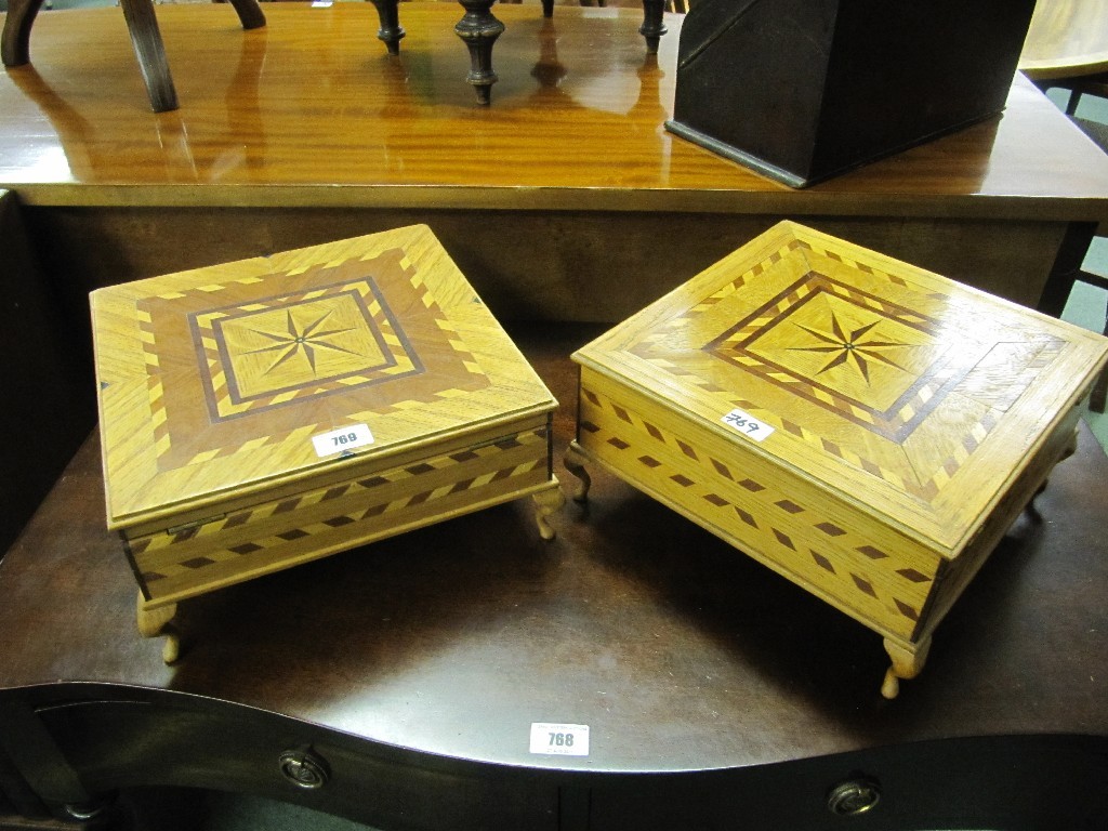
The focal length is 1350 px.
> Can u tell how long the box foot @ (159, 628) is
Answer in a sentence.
Measured along its longest side, the box foot @ (159, 628) is about 0.047 meters.
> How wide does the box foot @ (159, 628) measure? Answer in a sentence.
The real width of the box foot @ (159, 628) is roughly 0.026 meters.
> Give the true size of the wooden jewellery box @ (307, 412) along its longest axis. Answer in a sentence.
The length of the wooden jewellery box @ (307, 412) is about 0.278 meters.
